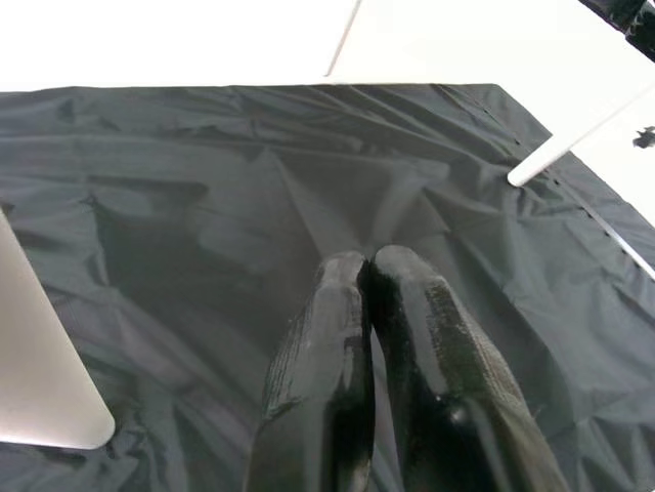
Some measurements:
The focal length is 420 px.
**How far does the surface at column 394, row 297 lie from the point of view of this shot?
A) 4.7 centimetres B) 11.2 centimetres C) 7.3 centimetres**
C

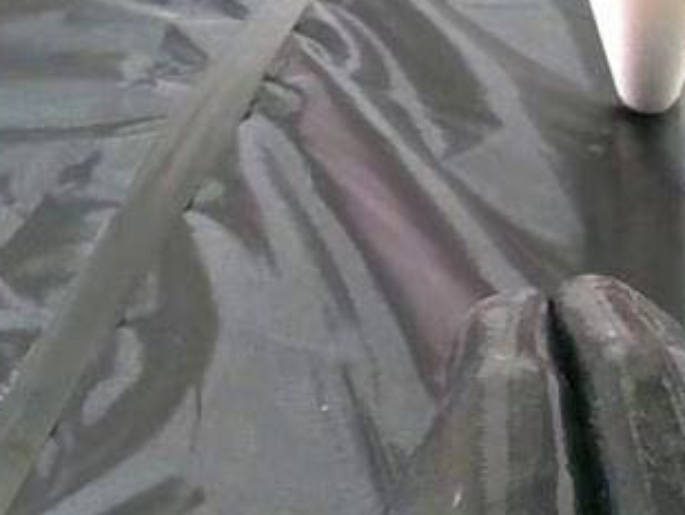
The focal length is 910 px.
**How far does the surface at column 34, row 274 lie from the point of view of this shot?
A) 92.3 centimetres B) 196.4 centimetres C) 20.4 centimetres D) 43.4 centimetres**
C

